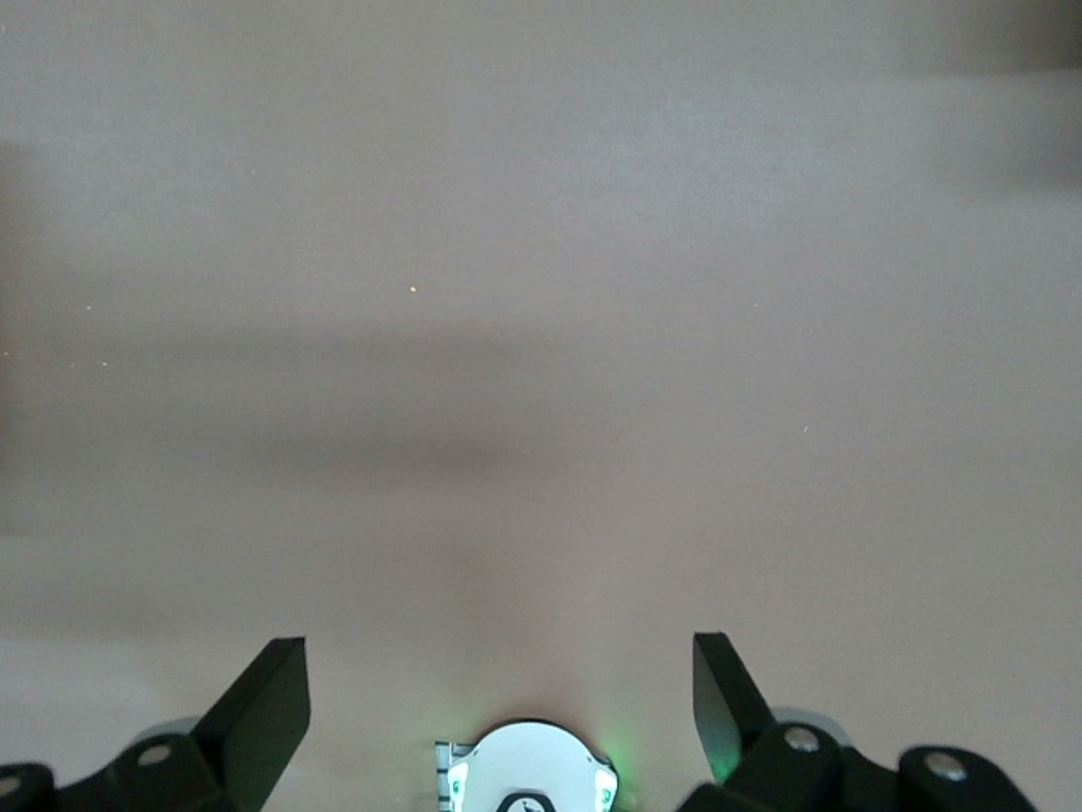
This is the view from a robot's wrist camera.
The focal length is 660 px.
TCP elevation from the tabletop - 46 cm
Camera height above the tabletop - 60 cm
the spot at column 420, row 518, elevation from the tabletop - 0 cm
